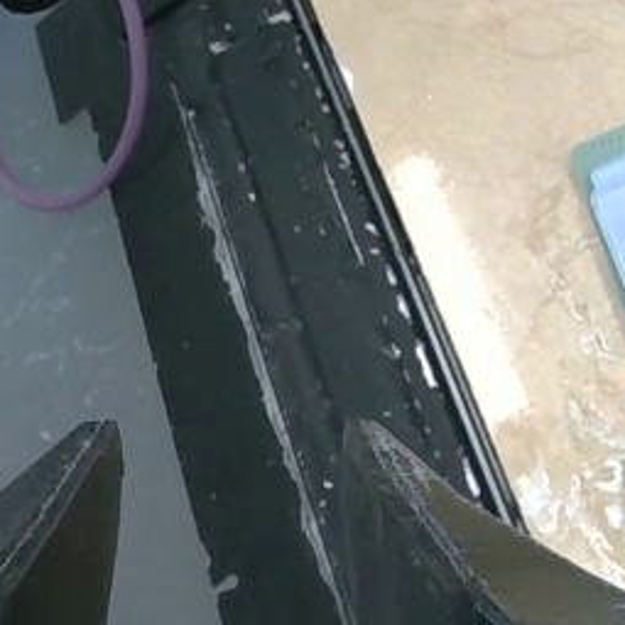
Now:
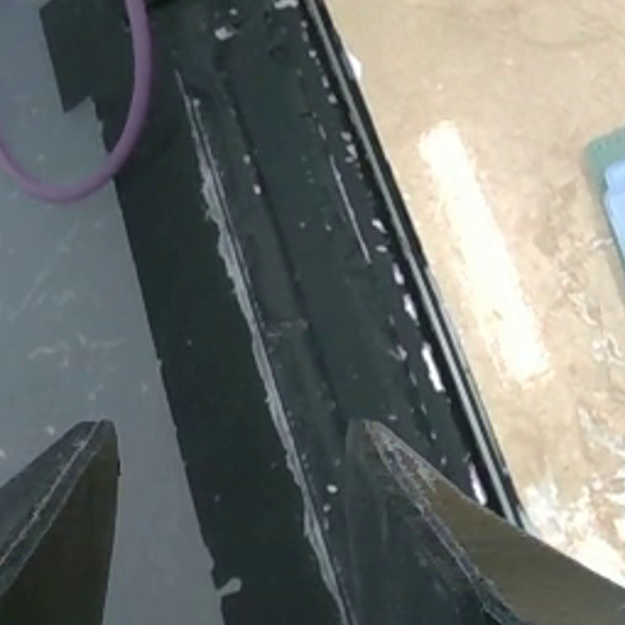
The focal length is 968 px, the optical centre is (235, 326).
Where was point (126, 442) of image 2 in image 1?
[128, 442]
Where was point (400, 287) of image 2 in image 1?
[393, 288]
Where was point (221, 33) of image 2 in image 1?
[216, 46]
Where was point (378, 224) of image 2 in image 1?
[371, 228]
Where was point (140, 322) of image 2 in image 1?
[136, 326]
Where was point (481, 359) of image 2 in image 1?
[472, 356]
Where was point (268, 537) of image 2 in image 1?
[265, 534]
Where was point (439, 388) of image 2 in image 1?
[433, 385]
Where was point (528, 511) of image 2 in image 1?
[520, 501]
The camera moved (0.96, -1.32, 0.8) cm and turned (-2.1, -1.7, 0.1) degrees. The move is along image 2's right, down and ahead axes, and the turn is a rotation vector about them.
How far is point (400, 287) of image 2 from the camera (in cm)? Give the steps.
Match in image 1: (393, 288)
Lens distortion: small
With the camera's turn undone = (393, 288) rotated by (2.1, 1.7, -0.1) degrees = (423, 252)
Disparity in y = 252 - 287 = -35 px
Pixels from centre = 252 - 326 = -74 px
Depth = (focal length * move down - pixels from centre * move ahead) / disparity = (968 * (-1.32) - (-74) * 0.8) / (-35) = (-1277.76 - (-59.2)) / (-35) = -1218.56 / (-35) = 34.8 cm
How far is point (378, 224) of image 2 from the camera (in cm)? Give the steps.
Match in image 1: (371, 228)
Lens distortion: small
With the camera's turn undone = (371, 228) rotated by (2.1, 1.7, -0.1) degrees = (401, 191)
Disparity in y = 191 - 224 = -33 px
Pixels from centre = 191 - 326 = -135 px
Depth = (focal length * move down - pixels from centre * move ahead) / disparity = (968 * (-1.32) - (-135) * 0.8) / (-33) = (-1277.76 - (-108)) / (-33) = -1169.76 / (-33) = 35.4 cm
